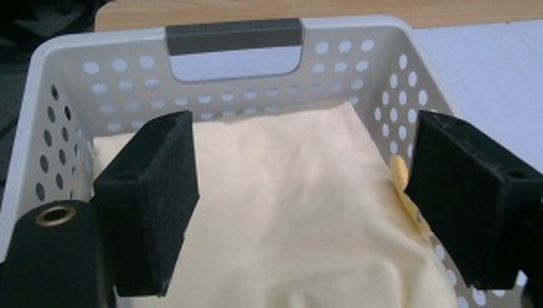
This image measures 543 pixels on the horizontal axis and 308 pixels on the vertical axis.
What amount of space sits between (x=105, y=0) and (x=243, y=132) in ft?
4.66

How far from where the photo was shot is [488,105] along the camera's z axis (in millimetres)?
311

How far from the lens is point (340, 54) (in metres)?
0.24

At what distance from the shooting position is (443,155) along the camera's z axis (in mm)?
96

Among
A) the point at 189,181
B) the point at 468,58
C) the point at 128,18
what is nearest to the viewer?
the point at 189,181

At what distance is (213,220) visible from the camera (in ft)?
0.67

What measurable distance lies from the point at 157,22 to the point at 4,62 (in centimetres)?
110.1

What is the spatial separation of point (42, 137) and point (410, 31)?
203 millimetres

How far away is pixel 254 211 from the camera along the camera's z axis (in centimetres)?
21.4

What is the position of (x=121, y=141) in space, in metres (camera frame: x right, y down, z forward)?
(-0.083, -0.007, 0.217)

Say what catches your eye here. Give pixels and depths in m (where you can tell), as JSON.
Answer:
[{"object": "pale yellow garment", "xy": [290, 247], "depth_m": 0.200}, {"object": "white perforated basket", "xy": [245, 76]}]

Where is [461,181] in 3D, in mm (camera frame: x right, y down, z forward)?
(44, 6, 88)

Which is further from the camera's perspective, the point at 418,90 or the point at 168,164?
the point at 418,90

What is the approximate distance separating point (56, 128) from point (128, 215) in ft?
0.48

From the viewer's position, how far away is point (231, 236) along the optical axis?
202mm

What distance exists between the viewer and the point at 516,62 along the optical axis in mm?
345

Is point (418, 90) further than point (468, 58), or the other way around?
point (468, 58)

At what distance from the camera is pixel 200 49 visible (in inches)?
8.71
